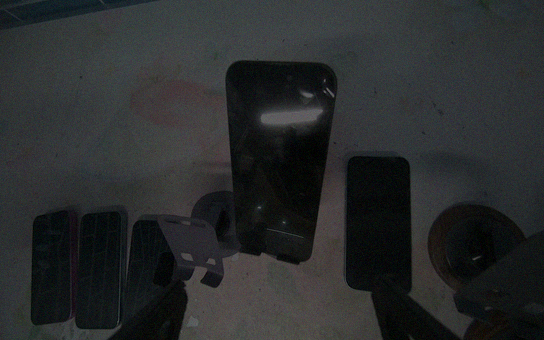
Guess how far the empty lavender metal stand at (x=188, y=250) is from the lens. That's 20.7 centimetres.
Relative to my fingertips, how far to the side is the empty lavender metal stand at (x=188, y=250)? 9.3 centimetres to the left.
